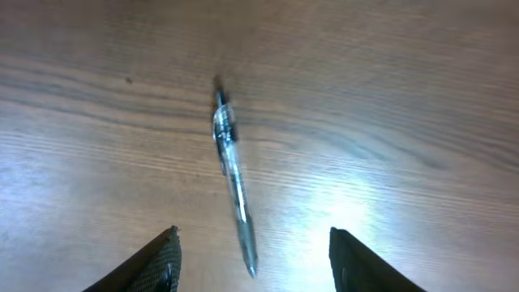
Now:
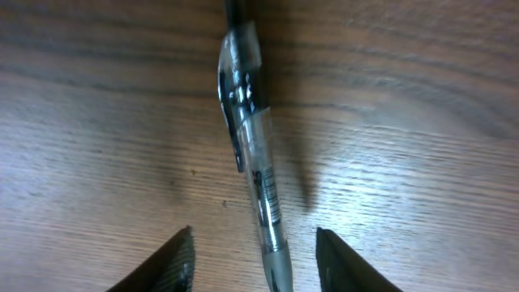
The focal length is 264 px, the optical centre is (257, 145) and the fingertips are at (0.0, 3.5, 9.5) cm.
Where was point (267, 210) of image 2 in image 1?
[238, 196]
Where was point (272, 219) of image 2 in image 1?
[243, 202]
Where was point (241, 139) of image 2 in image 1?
[224, 157]
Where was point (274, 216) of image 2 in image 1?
[243, 200]
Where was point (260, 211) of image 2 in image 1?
[234, 196]
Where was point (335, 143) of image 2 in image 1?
[274, 160]
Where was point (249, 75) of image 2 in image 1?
[229, 127]
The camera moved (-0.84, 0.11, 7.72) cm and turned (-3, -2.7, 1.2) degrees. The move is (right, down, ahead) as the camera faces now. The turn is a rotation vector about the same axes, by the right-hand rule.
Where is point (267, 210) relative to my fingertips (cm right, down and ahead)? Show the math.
In image 1: (238, 196)
Lens distortion: small
Corrected for the turn = (238, 196) rotated by (3, 2.7, -1.2) degrees = (252, 182)
Shift in y = 182 − 210 = -28 px
Pixels from centre = 182 − 145 = 37 px
Depth = (focal length × move down − pixels from centre × move ahead) ÷ shift = (264 × 0.11 − 37 × 7.72) ÷ (-28) = (29.04 − 285.64) ÷ (-28) = -256.6 ÷ (-28) = 9.2 cm
Right of the camera = (x − centre x) × depth ÷ focal length = (267 − 257) × 9.2 ÷ 264 = 0.3 cm
Down from the camera = (y − centre y) × depth ÷ focal length = (210 − 145) × 9.2 ÷ 264 = 2.3 cm
From the fingertips = (right, down, depth) − fingertips = (0.3, 2.3, 9.2) − (0.0, 3.5, 9.5) = (0.3, -1.2, -0.3) cm
Between the fingers? maybe
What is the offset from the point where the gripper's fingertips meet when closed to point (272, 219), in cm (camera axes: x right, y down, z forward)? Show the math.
In image 1: (243, 202)
Lens distortion: small
Corrected for the turn = (243, 202) rotated by (3, 2.7, -1.2) degrees = (257, 188)
Shift in y = 188 − 219 = -31 px
Pixels from centre = 188 − 145 = 43 px
Depth = (focal length × move down − pixels from centre × move ahead) ÷ shift = (264 × 0.11 − 43 × 7.72) ÷ (-31) = (29.04 − 331.96) ÷ (-31) = -302.92 ÷ (-31) = 9.8 cm
Right of the camera = (x − centre x) × depth ÷ focal length = (272 − 257) × 9.8 ÷ 264 = 0.6 cm
Down from the camera = (y − centre y) × depth ÷ focal length = (219 − 145) × 9.8 ÷ 264 = 2.7 cm
From the fingertips = (right, down, depth) − fingertips = (0.6, 2.7, 9.8) − (0.0, 3.5, 9.5) = (0.6, -0.8, 0.3) cm
Between the fingers? maybe
